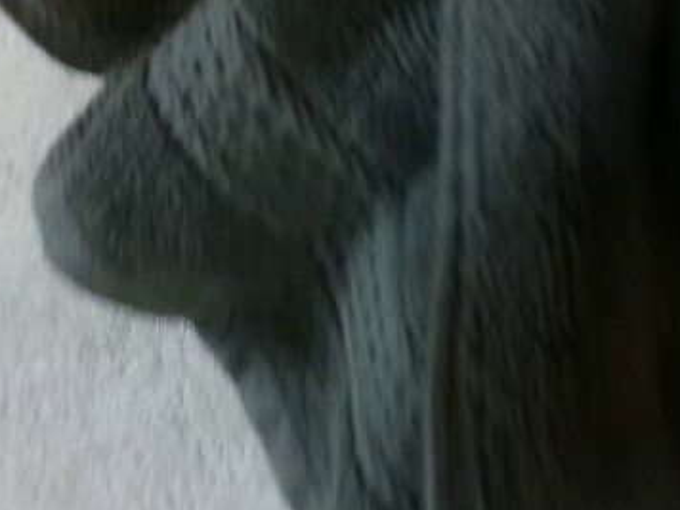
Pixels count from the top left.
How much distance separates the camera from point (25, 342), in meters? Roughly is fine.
0.34 m

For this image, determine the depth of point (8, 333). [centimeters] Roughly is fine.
35 cm

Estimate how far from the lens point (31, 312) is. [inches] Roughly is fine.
13 in

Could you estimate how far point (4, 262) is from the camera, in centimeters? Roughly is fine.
35 cm

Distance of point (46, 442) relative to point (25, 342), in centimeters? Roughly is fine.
3 cm

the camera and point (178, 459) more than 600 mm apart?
No

